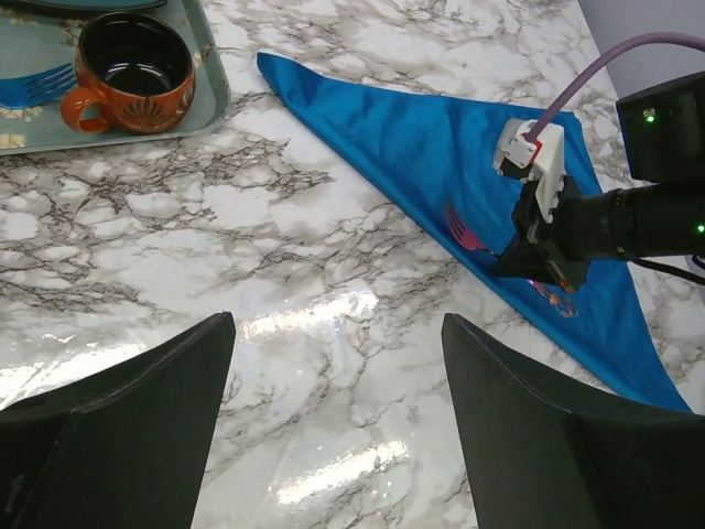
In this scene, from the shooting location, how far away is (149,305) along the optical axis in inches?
12.84

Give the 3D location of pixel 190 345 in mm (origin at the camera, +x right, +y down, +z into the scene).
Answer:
(-43, 20, 112)

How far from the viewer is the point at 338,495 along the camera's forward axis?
347 mm

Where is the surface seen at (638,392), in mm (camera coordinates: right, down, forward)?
(339, 147, 511)

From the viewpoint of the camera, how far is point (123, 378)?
0.089 meters

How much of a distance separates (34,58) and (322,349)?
32.3 centimetres

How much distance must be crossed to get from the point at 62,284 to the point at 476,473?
12.32 inches

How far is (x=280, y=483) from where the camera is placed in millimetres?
331

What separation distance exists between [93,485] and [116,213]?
31.0cm

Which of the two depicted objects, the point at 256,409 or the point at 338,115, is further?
the point at 338,115

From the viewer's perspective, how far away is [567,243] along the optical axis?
0.369 meters

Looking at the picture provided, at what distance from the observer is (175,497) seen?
4.02 inches

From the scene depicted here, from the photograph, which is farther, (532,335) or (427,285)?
(532,335)

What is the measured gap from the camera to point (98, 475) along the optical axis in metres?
0.072

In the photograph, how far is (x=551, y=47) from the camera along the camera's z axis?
2.162ft

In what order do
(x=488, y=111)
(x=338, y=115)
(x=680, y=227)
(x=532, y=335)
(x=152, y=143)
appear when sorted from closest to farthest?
(x=680, y=227) → (x=152, y=143) → (x=338, y=115) → (x=532, y=335) → (x=488, y=111)

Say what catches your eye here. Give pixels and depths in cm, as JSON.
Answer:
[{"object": "blue fork", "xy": [28, 86], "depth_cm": 32.1}]

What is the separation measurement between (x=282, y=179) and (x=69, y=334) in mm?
212
